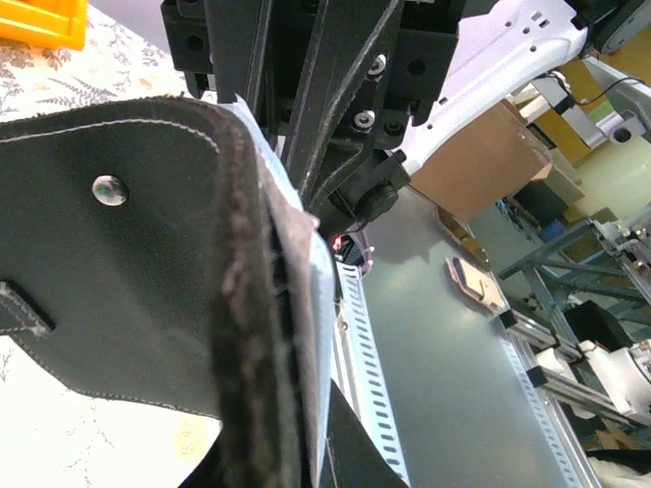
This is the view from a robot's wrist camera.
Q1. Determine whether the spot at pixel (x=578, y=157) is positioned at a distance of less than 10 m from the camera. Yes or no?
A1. Yes

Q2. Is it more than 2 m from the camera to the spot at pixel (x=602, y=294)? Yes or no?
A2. Yes

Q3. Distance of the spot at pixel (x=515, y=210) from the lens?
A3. 5.75 m

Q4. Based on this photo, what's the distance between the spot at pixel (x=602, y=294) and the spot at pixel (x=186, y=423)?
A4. 3.94 m

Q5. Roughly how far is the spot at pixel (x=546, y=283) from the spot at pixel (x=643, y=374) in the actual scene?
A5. 2.96 m

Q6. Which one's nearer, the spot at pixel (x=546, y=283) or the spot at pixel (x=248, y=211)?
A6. The spot at pixel (x=248, y=211)

